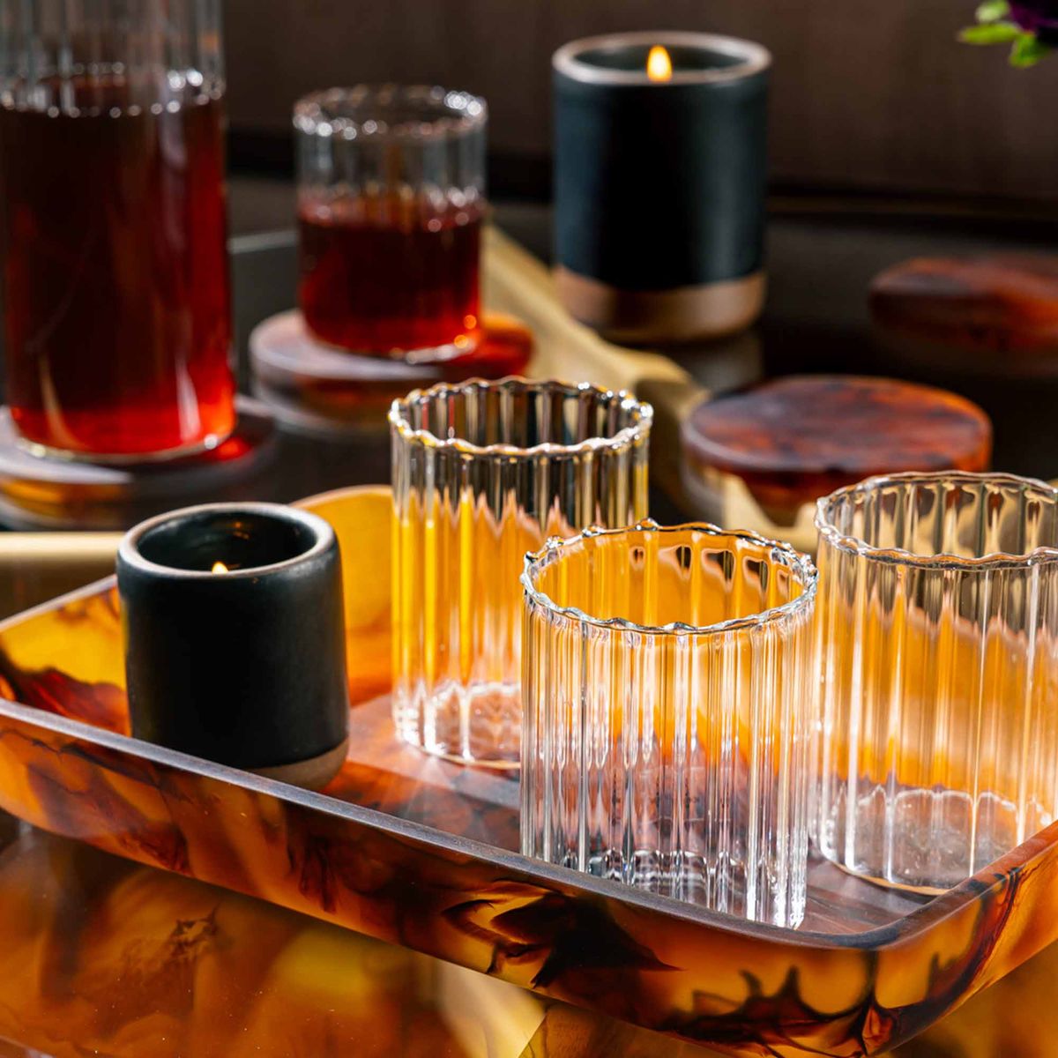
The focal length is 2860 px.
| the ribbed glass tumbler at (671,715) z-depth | 70.5 centimeters |
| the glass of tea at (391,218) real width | 7.0 centimeters |
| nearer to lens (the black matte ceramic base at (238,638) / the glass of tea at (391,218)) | the black matte ceramic base |
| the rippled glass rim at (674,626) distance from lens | 69.4 centimeters |
